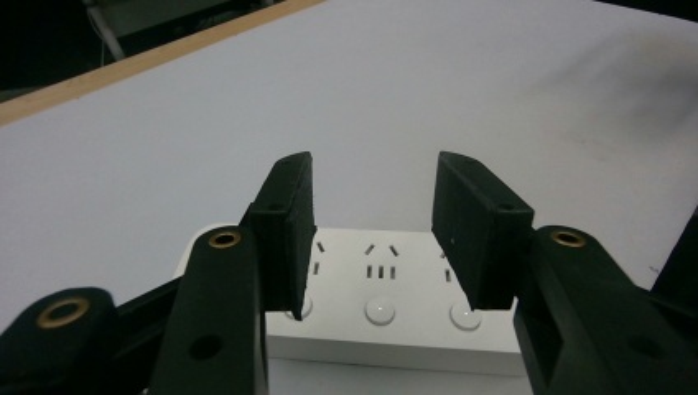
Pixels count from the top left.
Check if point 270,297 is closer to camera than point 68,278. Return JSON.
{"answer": true}
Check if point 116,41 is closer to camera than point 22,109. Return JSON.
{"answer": false}
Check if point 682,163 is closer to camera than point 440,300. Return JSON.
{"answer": false}
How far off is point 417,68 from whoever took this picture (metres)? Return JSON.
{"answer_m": 0.401}
